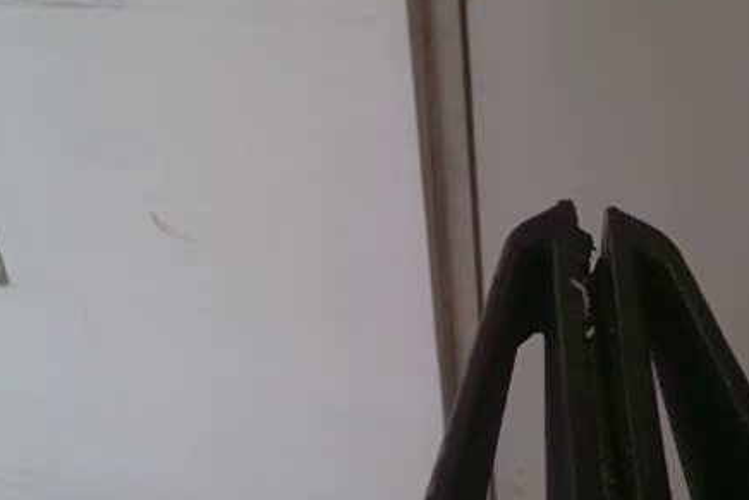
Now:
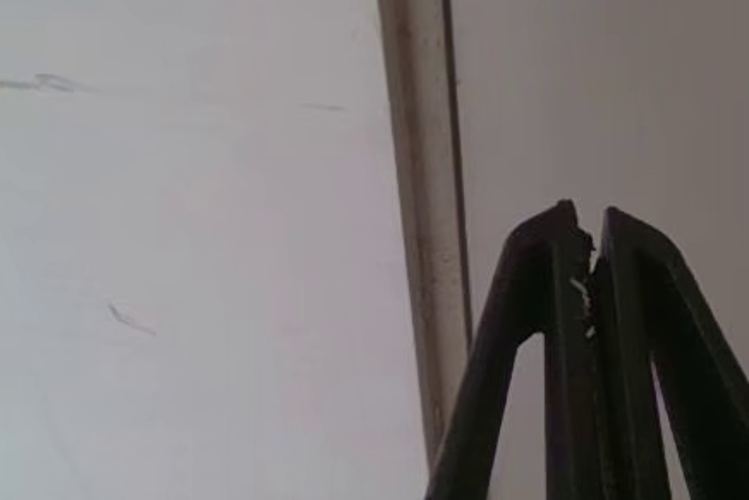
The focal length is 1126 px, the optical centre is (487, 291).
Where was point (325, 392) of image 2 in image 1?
[346, 296]
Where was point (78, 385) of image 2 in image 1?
[119, 294]
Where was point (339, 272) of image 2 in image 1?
[360, 178]
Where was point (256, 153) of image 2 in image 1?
[288, 67]
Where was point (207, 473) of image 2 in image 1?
[235, 378]
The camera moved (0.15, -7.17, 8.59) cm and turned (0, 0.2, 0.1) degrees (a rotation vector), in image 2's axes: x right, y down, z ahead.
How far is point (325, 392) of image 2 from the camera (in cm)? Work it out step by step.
In image 1: (346, 296)
Lens distortion: small
Without the rotation = (346, 296) rotated by (0, -0.2, -0.1) degrees = (342, 296)
Parallax in y = 296 - 392 = -96 px
Pixels from centre = 296 - 291 = 5 px
Depth = (focal length * move down - pixels from centre * move ahead) / parallax = (1126 * (-7.17) - 5 * 8.59) / (-96) = (-8073.42 - 42.95) / (-96) = -8116.37 / (-96) = 84.5 cm
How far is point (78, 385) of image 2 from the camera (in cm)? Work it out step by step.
In image 1: (119, 294)
Lens distortion: small
Without the rotation = (119, 294) rotated by (0, -0.2, -0.1) degrees = (115, 295)
Parallax in y = 295 - 385 = -90 px
Pixels from centre = 295 - 291 = 4 px
Depth = (focal length * move down - pixels from centre * move ahead) / parallax = (1126 * (-7.17) - 4 * 8.59) / (-90) = (-8073.42 - 34.36) / (-90) = -8107.78 / (-90) = 90.1 cm
